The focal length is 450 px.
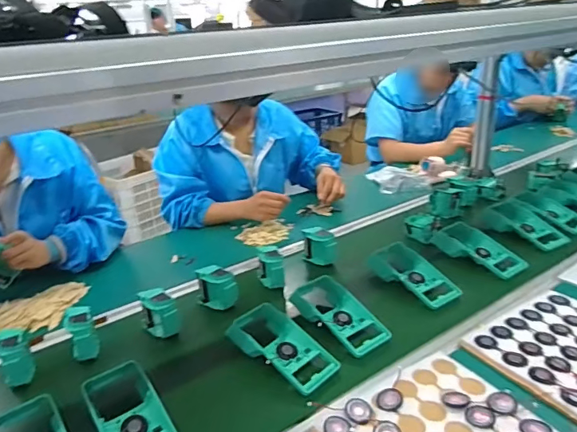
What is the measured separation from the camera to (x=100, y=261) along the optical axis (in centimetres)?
108.5

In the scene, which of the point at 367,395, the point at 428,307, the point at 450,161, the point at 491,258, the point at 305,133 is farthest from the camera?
the point at 450,161

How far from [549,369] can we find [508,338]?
0.075m

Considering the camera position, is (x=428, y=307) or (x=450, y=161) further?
(x=450, y=161)

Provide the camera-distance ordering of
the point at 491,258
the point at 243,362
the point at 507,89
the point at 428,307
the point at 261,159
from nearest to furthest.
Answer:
the point at 243,362 < the point at 428,307 < the point at 491,258 < the point at 261,159 < the point at 507,89

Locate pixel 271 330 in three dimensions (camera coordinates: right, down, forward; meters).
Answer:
(-0.030, 0.203, 0.796)

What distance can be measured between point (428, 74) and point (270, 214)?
999 mm

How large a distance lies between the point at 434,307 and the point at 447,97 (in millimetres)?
1344

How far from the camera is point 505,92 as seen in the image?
2.215 m

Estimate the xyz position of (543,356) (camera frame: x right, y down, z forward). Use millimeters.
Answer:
(382, 211, 683)

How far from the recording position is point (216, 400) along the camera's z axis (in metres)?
0.680

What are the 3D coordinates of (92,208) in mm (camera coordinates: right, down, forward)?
(-490, -19, 1116)

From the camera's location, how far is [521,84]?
2259 mm

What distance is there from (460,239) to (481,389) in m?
0.469

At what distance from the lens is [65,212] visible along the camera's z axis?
1076 millimetres

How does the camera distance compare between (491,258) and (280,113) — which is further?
(280,113)

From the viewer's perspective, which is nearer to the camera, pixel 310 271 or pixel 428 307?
pixel 428 307

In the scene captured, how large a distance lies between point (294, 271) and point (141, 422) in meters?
0.541

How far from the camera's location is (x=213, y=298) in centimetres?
89.8

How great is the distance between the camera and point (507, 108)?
89.76 inches

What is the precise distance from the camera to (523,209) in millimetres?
1148

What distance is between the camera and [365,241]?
114.5 centimetres

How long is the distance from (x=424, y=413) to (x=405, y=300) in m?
0.321
